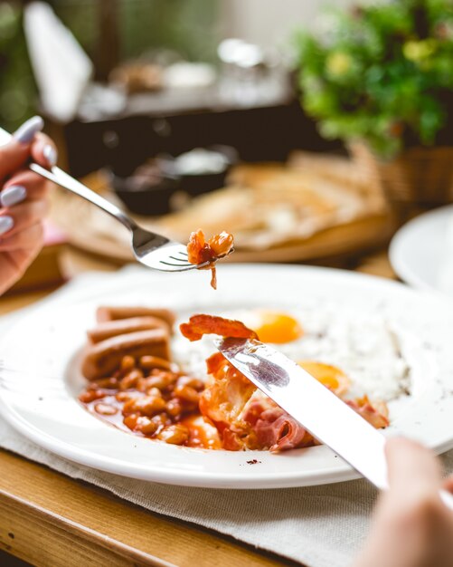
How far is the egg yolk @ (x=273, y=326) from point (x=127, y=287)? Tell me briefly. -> The egg yolk @ (x=273, y=326) and point (x=127, y=287) are 11.7 cm apart.
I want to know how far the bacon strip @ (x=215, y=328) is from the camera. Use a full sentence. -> The bacon strip @ (x=215, y=328) appears at a camera distance of 49.1 cm.
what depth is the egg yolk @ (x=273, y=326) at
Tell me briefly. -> The depth of the egg yolk @ (x=273, y=326) is 61.1 cm.
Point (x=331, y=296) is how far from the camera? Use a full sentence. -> The estimated depth of point (x=331, y=296) from the camera is 65.5 cm.
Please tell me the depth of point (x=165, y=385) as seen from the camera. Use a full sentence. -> From the look of it, point (x=165, y=385) is 54.9 cm from the camera.
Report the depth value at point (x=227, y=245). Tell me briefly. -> From the lens, point (x=227, y=245) is about 48.5 cm away.
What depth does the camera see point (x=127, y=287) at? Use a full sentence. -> From the viewpoint of this photo, point (x=127, y=287) is 67.0 cm away.
